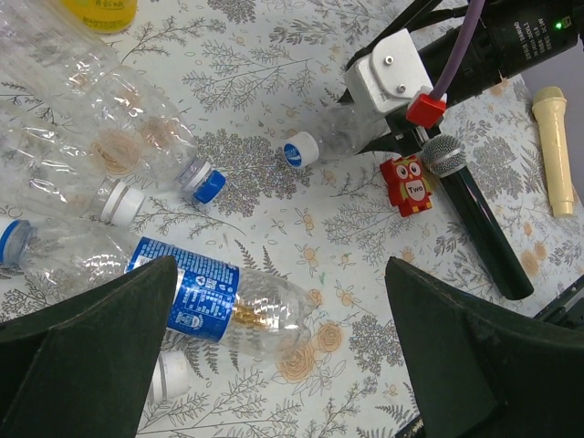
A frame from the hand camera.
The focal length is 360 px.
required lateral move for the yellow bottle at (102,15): left
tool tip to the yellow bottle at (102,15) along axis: 9.7 inches
